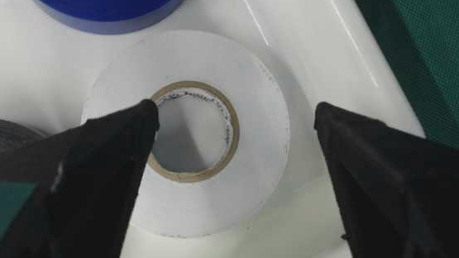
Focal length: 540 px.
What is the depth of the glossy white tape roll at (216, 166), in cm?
20.0
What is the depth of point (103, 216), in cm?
12.3
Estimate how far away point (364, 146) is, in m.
0.113
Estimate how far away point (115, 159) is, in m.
0.116
